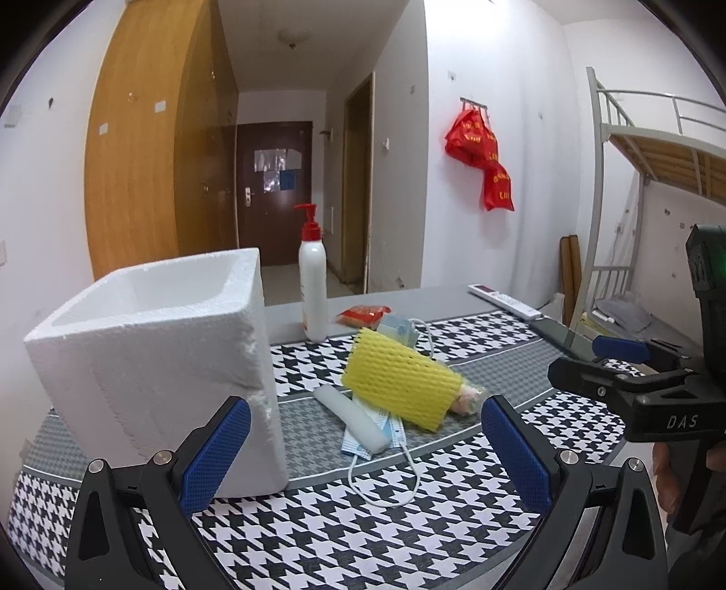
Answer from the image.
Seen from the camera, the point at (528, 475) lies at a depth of 0.067 metres.
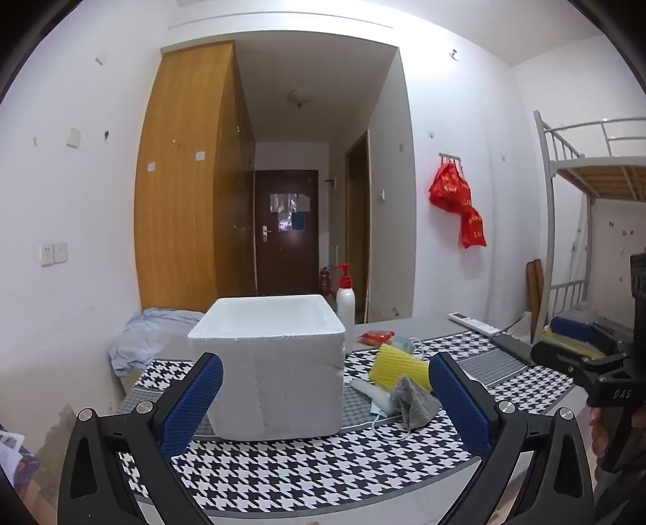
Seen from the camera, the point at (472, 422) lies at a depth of 0.065 metres.
